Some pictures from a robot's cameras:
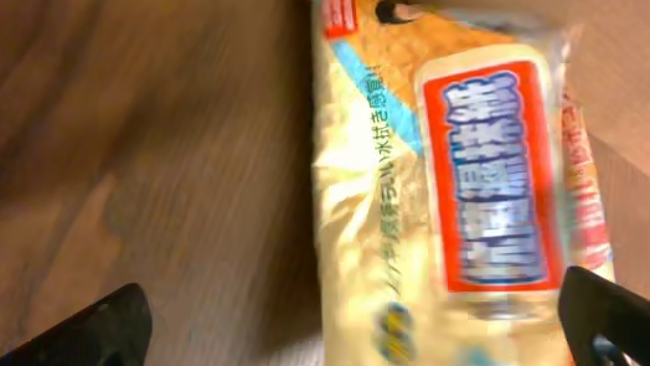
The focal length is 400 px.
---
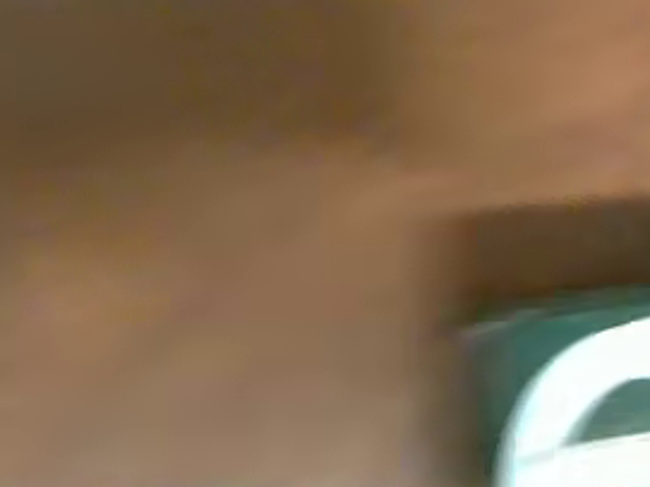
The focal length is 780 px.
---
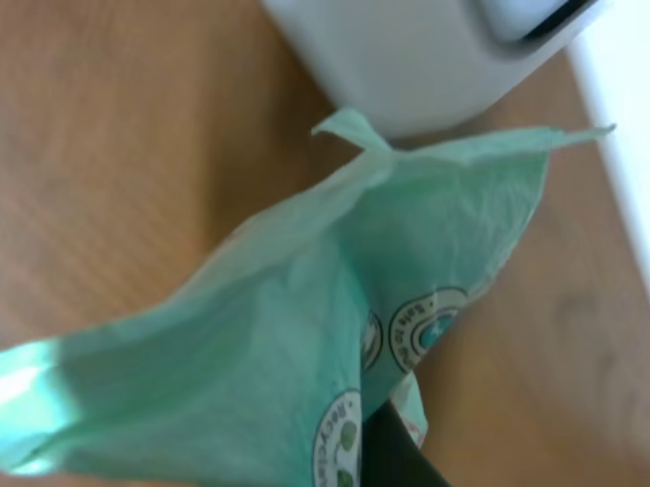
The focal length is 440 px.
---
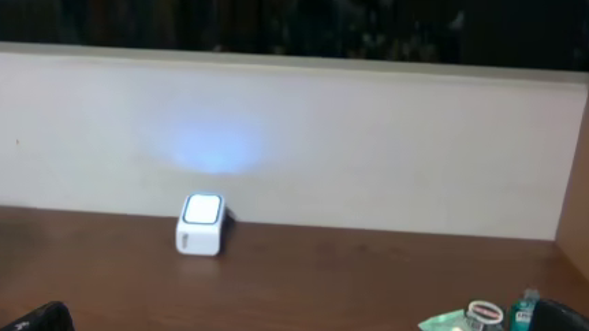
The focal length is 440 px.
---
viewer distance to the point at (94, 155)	99 centimetres
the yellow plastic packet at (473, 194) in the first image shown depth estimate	15 centimetres
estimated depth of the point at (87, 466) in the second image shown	15 centimetres
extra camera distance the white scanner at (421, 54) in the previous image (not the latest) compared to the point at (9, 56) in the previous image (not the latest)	8 centimetres
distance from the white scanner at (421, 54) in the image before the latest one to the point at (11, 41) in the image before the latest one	16 centimetres
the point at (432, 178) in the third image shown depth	8 centimetres
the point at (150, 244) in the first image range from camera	17 centimetres
